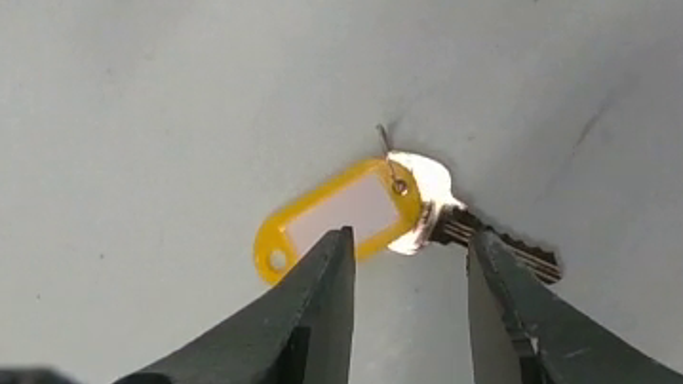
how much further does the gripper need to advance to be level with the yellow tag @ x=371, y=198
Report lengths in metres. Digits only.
0.034
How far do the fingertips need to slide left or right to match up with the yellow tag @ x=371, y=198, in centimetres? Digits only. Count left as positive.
1.0
